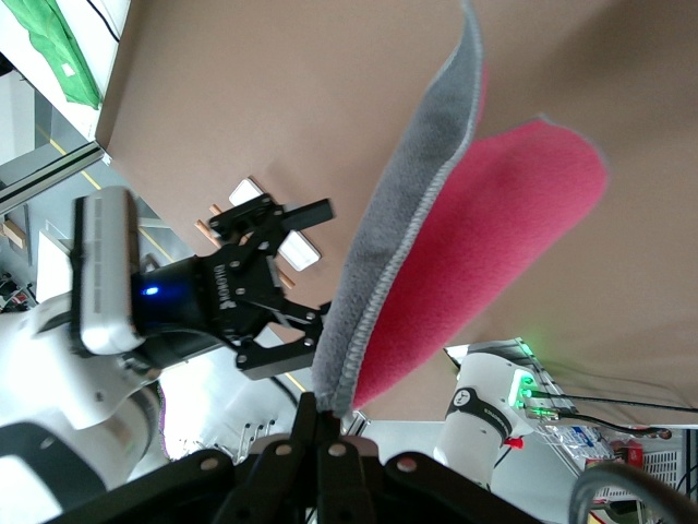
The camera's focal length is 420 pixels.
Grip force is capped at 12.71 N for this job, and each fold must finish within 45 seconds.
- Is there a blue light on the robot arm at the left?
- Yes, a small blue light is lit on it.
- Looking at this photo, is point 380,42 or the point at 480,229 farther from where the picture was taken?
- Point 380,42.
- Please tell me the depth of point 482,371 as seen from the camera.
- Around 860 mm.
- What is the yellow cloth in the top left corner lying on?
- The cloth in that corner is green, not yellow, and it is lying on a white surface.
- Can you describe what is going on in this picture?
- A black gripper in the foreground holds a soft piece of fabric, grey on one side and pink on the other, in front of a plain brown surface. Another black gripper on a white robot arm is beside it, and more white robot equipment with a green light is at the right. A green cloth lies on a white surface in the top left corner.
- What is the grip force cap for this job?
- The grip force is capped at 12.71 N.
